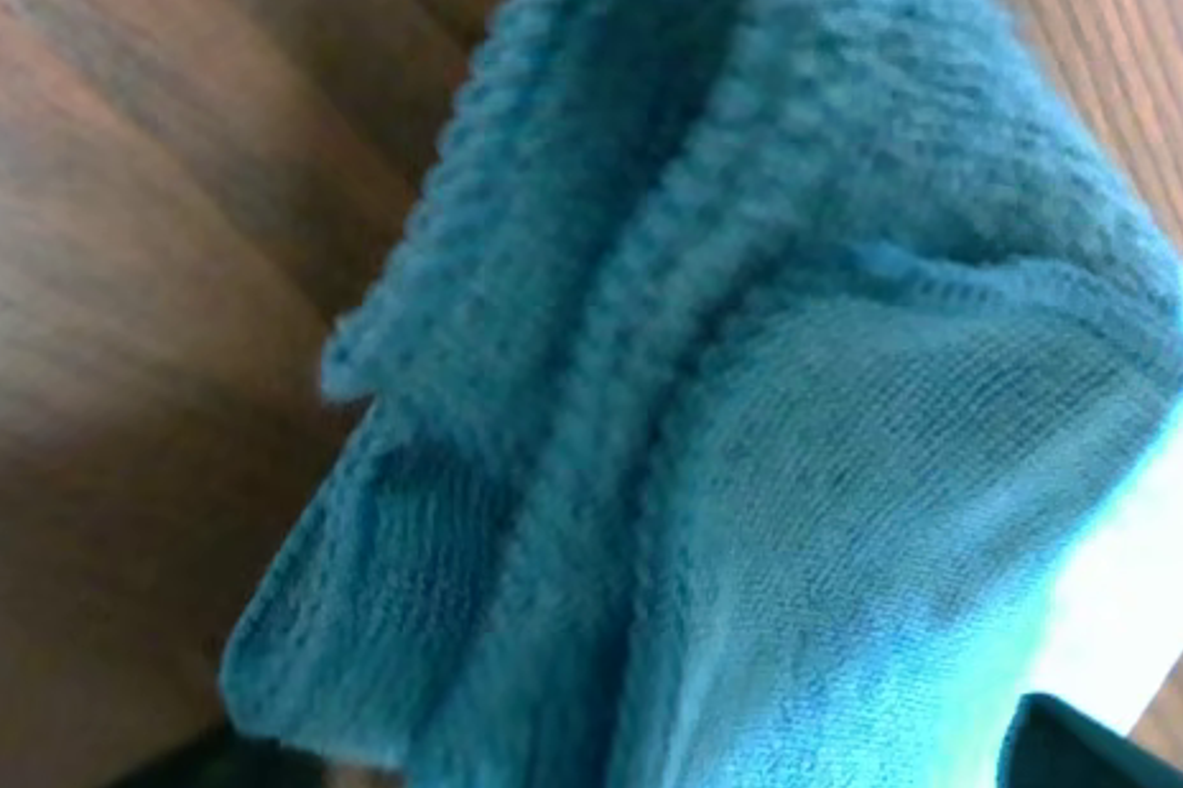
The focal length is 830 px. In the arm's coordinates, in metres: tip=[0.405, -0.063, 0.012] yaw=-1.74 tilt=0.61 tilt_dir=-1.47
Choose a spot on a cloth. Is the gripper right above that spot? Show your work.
Cloth: at (666, 360)
Going straight down, the gripper lands at: (551, 641)
Offset right in the picture: about -0.001 m
Offset up in the picture: about 0.045 m
Picture right, in the arm's axes = (cos(yaw), sin(yaw)) = (cos(-1.74), sin(-1.74)) = (-0.168, -0.986)
Picture up, in the arm's axes = (-sin(yaw), cos(yaw)) = (0.986, -0.168)
Move = offset right * picture right + offset up * picture up = -0.001 * (-0.168, -0.986) + 0.045 * (0.986, -0.168) = (0.045, -0.007) m
New position = tip + move = (0.405, -0.063) + (0.045, -0.007) = (0.450, -0.070) m
Length of the move = sqrt(0.045^2 + (-0.007)^2) = 0.046 m
Lined up (within 0.02 m)? 0.046 >= 0.02, so no
